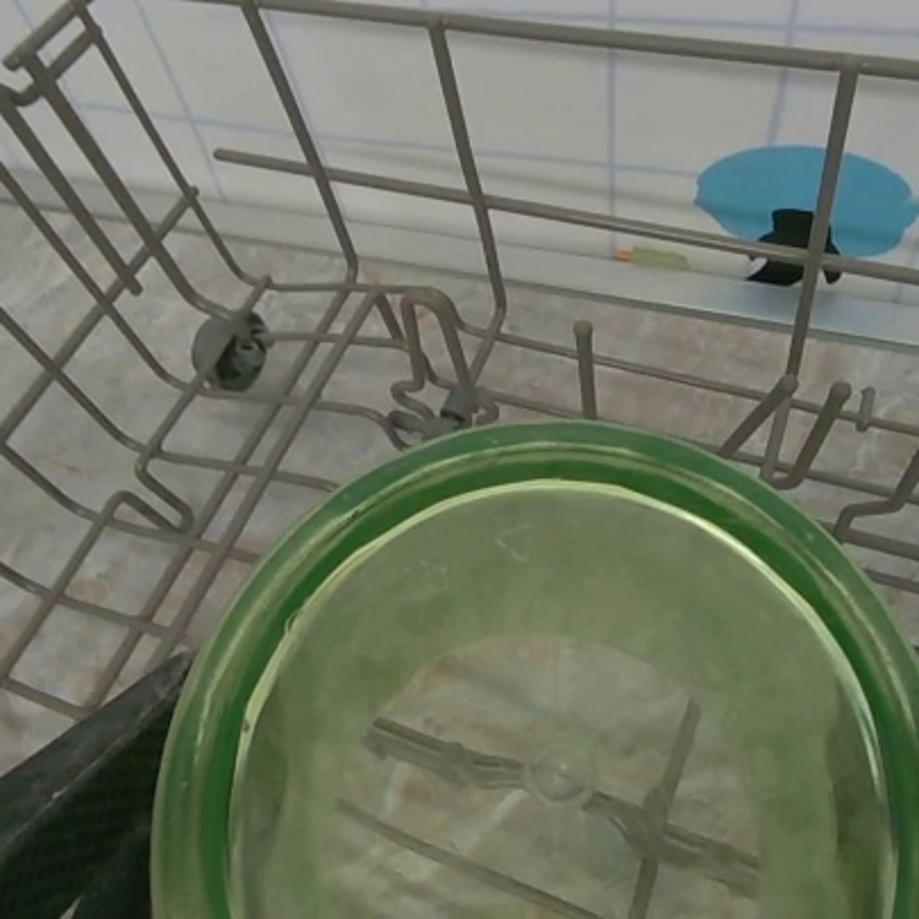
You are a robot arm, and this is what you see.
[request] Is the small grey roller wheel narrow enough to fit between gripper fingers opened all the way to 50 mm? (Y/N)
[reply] Y.
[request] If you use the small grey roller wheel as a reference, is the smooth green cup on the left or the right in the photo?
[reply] Right.
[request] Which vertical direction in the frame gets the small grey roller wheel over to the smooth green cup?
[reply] Down.
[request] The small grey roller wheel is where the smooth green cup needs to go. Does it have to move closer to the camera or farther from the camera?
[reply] Farther.
